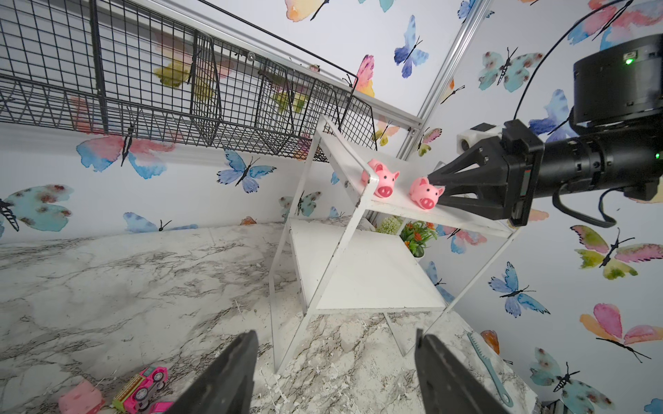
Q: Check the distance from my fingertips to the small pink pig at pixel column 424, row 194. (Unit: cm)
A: 20.8 cm
